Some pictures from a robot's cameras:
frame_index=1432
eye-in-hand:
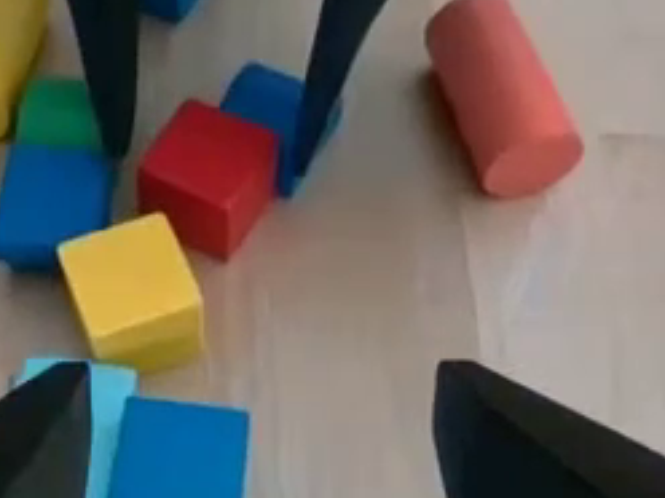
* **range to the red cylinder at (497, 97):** 26.4 cm.
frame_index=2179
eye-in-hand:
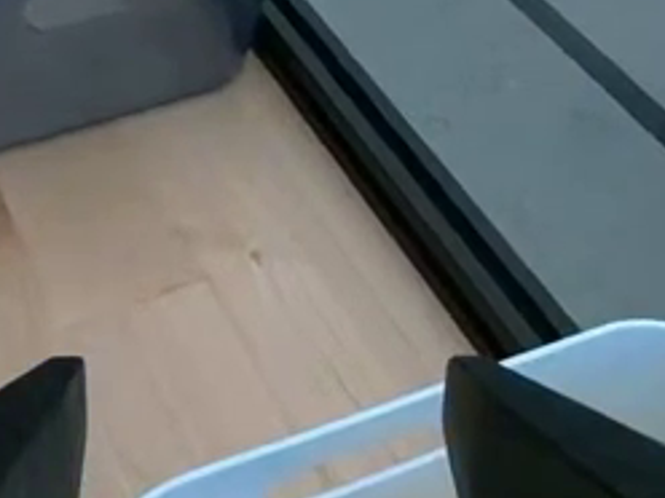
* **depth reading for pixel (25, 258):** 26.2 cm.
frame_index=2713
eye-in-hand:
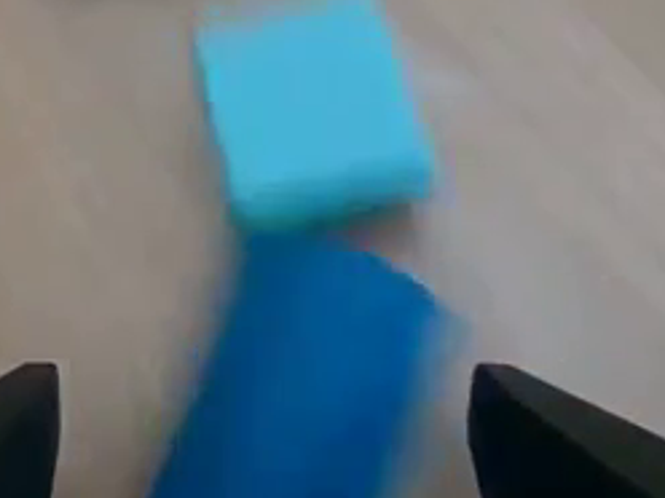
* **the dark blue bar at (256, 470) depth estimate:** 11.1 cm.
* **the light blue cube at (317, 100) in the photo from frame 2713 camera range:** 12.9 cm.
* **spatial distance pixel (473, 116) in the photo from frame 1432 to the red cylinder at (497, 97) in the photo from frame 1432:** 0.9 cm.
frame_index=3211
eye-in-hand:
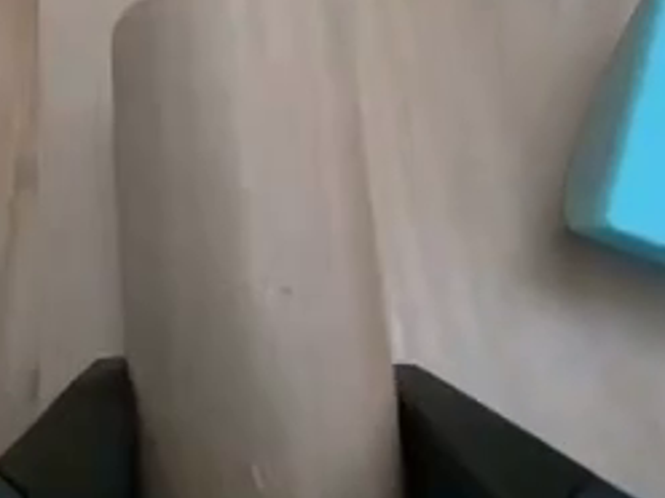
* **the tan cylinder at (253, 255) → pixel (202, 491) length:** 2.4 cm.
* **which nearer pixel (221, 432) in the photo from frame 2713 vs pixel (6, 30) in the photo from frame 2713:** Pixel (221, 432) in the photo from frame 2713.
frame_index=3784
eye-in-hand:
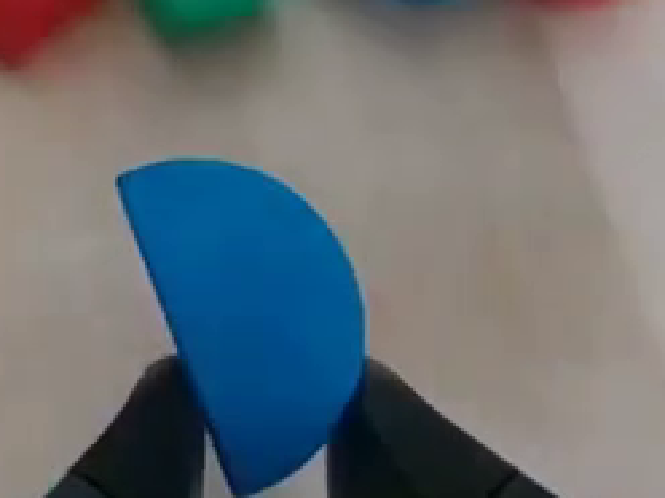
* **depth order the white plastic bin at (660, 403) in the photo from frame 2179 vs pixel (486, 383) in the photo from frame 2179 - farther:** The white plastic bin at (660, 403) in the photo from frame 2179.
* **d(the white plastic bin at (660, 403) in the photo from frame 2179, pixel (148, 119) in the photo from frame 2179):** 19.3 cm.
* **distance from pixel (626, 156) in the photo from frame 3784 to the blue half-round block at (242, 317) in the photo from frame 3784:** 12.3 cm.
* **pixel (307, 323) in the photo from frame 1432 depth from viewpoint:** 24.6 cm.
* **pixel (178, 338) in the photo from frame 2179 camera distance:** 25.5 cm.
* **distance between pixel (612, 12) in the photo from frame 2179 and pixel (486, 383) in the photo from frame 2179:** 196.5 cm.
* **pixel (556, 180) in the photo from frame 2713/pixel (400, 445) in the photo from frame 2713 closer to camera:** Pixel (400, 445) in the photo from frame 2713.
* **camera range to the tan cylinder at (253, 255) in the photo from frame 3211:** 9.1 cm.
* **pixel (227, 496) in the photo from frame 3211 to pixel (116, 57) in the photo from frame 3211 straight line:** 5.4 cm.
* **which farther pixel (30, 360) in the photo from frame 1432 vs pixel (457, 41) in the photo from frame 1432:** Pixel (457, 41) in the photo from frame 1432.
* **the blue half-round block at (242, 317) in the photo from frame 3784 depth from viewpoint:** 9.5 cm.
